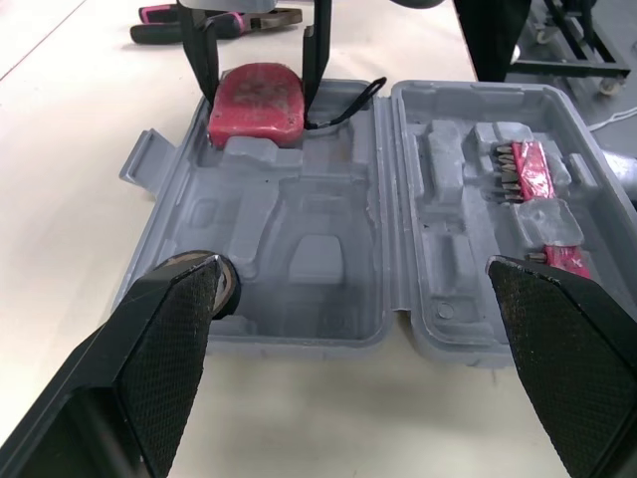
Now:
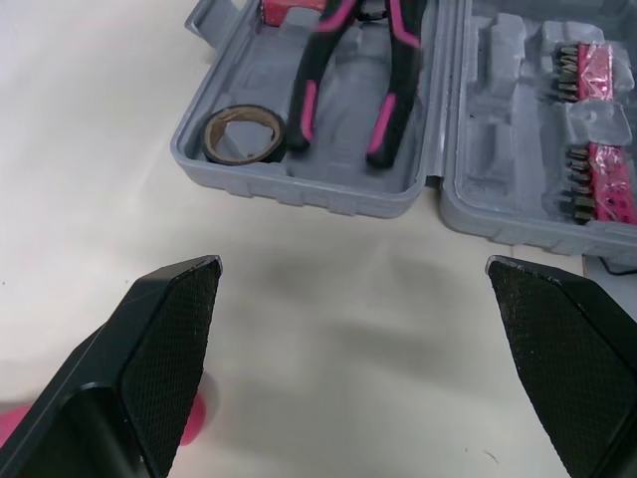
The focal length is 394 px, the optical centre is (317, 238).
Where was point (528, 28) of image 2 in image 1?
[461, 130]
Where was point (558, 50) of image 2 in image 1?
[494, 149]
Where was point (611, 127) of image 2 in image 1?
[561, 226]
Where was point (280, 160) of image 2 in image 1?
[233, 311]
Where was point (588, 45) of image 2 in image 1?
[520, 143]
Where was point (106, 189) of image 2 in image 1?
[40, 372]
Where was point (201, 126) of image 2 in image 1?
hidden
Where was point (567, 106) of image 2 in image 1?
[515, 207]
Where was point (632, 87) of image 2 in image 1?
[570, 180]
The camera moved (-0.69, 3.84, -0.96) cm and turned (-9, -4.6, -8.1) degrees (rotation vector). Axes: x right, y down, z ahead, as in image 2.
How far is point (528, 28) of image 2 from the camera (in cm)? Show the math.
In image 1: (461, 130)
Lens distortion: small
Without the rotation = (461, 130) rotated by (9, 4.6, 8.1) degrees = (527, 81)
Parallax in y = 81 - 28 = 53 px
Pixels from centre = 81 - 238 = -157 px
Depth = (focal length * move down - pixels from centre * move ahead) / parallax = (394 * 3.84 - (-157) * (-0.96)) / 53 = (1512.96 - 150.72) / 53 = 1362.24 / 53 = 25.7 cm
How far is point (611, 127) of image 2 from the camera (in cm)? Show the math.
In image 1: (561, 226)
Lens distortion: small
Without the rotation = (561, 226) rotated by (9, 4.6, 8.1) degrees = (614, 201)
Parallax in y = 201 - 127 = 74 px
Pixels from centre = 201 - 238 = -37 px
Depth = (focal length * move down - pixels from centre * move ahead) / parallax = (394 * 3.84 - (-37) * (-0.96)) / 74 = (1512.96 - 35.52) / 74 = 1477.44 / 74 = 20.0 cm
